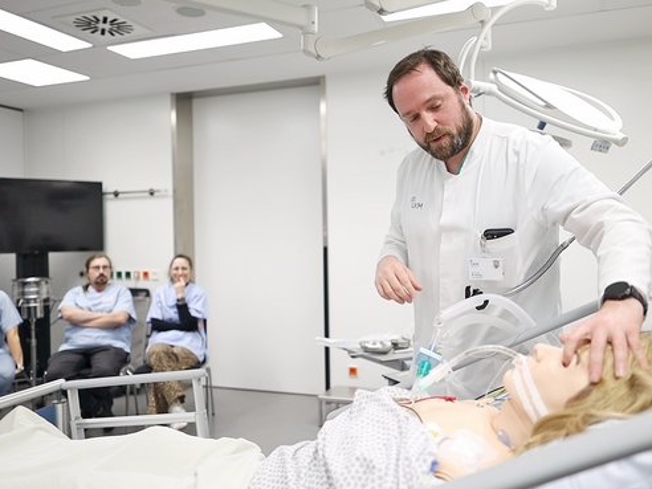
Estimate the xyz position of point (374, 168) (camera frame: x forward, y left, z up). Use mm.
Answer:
(4031, -345, 540)

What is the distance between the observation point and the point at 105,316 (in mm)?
3839

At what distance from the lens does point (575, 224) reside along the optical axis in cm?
133

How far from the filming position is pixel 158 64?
380 cm

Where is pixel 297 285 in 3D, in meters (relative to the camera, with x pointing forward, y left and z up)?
(4.47, 0.23, -0.33)

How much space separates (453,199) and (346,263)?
2560 mm

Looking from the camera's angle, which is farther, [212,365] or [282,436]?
[212,365]

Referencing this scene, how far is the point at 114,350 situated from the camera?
12.4 feet

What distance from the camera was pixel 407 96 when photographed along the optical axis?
146 cm

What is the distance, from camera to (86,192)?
181 inches

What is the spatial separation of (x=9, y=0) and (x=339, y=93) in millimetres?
2133

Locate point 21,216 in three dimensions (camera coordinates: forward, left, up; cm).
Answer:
(429, 233, 21)

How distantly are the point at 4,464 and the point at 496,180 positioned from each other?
144 centimetres

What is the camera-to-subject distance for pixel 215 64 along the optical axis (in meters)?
3.82

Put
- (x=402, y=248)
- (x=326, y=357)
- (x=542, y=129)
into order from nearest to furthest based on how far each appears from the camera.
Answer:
(x=402, y=248) → (x=542, y=129) → (x=326, y=357)

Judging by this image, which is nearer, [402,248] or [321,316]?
[402,248]

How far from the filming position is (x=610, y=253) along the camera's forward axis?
3.63ft

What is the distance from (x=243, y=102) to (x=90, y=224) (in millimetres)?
1606

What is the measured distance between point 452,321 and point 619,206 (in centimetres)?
47

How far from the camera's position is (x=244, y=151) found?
180 inches

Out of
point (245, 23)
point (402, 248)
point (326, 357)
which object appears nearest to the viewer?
point (402, 248)

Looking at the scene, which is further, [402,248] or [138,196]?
[138,196]

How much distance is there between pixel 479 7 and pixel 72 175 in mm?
4343
